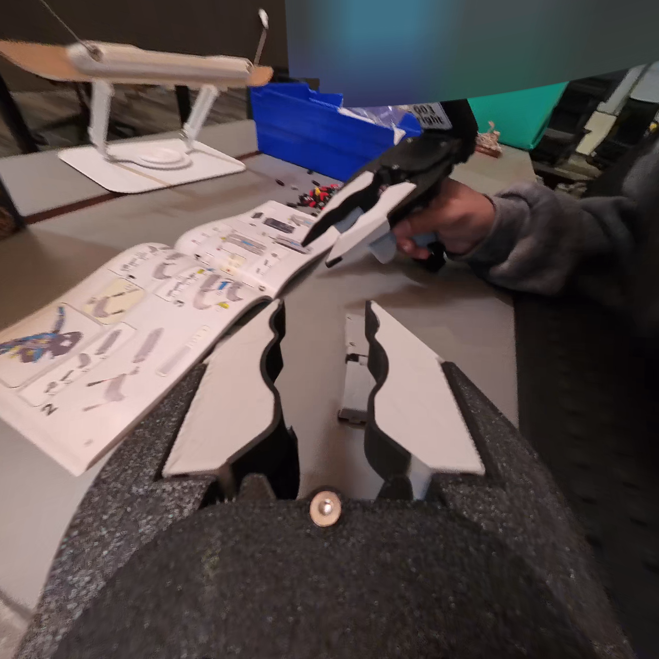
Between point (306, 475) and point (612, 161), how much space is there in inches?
192.60

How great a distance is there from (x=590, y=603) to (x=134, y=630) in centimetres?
6.9

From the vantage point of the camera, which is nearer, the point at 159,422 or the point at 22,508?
the point at 159,422

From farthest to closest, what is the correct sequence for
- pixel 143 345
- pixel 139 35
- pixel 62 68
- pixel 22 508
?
pixel 139 35 → pixel 62 68 → pixel 143 345 → pixel 22 508

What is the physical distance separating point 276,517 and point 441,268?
1.156ft

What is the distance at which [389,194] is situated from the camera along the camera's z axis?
0.25m

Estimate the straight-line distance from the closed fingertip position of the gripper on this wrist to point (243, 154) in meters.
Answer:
0.53

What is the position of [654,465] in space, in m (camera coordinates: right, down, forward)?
(0.225, 0.094, 0.191)

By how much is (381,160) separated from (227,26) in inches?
11.64

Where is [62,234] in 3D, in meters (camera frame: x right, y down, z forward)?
(-0.275, -0.098, 0.285)

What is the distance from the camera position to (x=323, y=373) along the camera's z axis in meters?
0.22

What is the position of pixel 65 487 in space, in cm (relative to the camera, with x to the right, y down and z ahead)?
(-14.0, 8.3, 14.6)

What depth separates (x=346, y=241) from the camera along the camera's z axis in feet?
0.80

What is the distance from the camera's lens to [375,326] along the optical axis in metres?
0.12

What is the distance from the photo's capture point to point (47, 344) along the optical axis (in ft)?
0.64

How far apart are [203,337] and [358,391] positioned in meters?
0.12

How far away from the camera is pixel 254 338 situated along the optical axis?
0.10 metres

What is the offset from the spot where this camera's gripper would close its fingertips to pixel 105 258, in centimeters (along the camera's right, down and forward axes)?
(-22.0, -5.5, 11.9)

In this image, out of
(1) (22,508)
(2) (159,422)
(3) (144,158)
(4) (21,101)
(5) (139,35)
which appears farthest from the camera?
(4) (21,101)

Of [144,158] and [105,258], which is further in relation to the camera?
[144,158]

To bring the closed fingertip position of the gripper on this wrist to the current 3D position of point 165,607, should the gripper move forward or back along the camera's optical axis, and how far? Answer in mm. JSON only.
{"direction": "back", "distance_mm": 112}

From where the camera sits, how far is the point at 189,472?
0.201 ft

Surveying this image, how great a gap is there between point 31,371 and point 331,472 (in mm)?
206

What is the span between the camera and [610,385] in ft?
0.79

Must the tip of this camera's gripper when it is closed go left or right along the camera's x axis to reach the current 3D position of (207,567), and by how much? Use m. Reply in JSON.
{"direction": "left", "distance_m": 0.019}

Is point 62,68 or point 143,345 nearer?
point 143,345

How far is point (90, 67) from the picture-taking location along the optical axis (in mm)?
264
